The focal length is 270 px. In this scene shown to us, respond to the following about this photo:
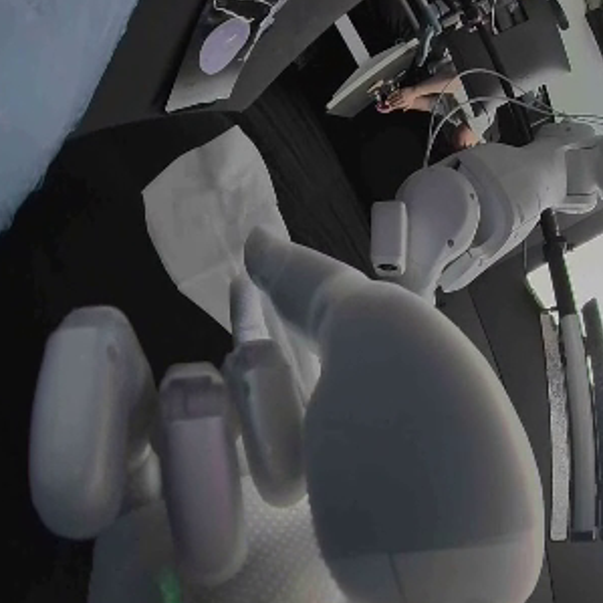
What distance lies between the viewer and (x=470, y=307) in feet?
6.820

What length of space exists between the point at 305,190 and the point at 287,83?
2.939 ft

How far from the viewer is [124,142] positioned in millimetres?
689

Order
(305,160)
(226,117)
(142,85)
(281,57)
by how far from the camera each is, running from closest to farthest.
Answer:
(142,85) → (281,57) → (226,117) → (305,160)

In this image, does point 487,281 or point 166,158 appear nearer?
point 166,158

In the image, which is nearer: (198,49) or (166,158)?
(198,49)

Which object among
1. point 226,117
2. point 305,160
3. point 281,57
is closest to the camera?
point 281,57

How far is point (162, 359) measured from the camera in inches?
25.27

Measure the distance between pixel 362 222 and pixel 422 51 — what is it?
145.4 centimetres

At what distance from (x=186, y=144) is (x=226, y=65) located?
641mm

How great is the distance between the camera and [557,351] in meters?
0.394

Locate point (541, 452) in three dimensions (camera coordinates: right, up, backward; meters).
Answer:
(1.317, -0.632, -1.024)

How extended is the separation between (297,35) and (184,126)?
25.54 inches

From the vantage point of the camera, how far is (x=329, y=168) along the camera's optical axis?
2.142 m

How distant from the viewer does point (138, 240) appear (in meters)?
0.671

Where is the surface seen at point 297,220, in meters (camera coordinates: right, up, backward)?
(-0.023, 0.346, -1.437)

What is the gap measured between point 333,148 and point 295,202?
3.974 feet

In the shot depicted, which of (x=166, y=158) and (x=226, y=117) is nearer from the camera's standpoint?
(x=166, y=158)

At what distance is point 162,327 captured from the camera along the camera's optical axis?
0.670 metres

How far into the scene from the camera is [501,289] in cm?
191.4

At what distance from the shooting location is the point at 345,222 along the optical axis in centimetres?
208.6

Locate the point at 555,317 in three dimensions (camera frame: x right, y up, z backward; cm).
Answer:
(54.8, -1.2, -43.0)

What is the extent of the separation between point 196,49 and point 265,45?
16.9cm
